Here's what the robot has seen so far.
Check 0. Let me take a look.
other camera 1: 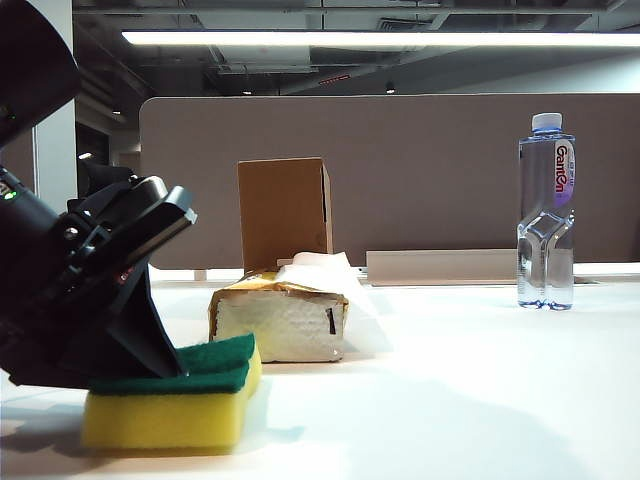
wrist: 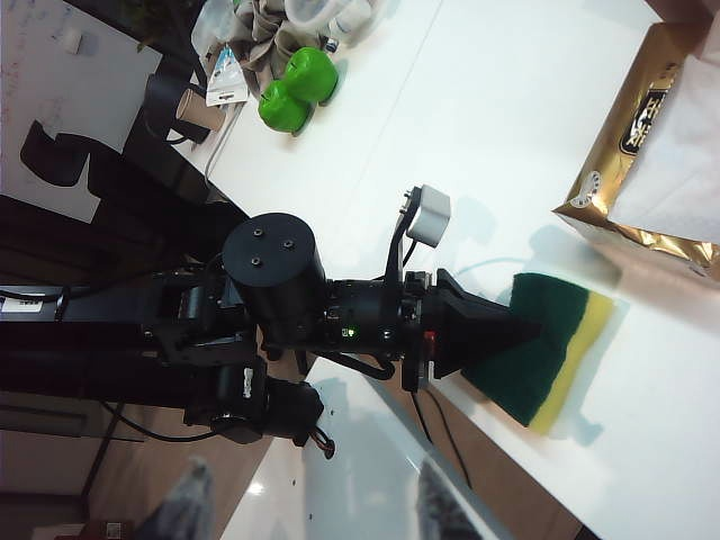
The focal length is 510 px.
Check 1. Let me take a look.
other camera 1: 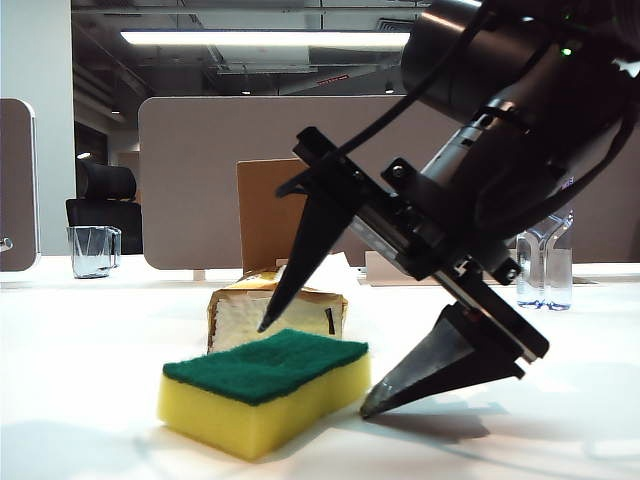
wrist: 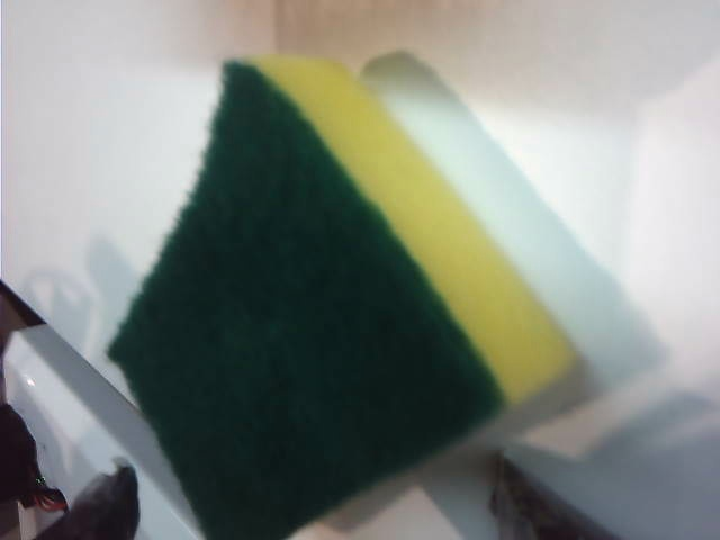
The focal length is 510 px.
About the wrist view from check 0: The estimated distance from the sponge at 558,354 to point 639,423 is six centimetres.
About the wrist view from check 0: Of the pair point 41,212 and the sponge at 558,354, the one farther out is point 41,212.
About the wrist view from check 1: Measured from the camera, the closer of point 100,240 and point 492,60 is point 492,60.
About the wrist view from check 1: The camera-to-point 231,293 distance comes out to eleven centimetres.
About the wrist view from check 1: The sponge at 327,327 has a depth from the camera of nine centimetres.
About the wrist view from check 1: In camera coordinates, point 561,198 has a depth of eight centimetres.
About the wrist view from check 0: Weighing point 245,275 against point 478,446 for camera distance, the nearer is point 245,275.
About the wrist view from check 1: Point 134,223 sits nineteen centimetres from the camera.
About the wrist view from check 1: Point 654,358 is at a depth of eight centimetres.
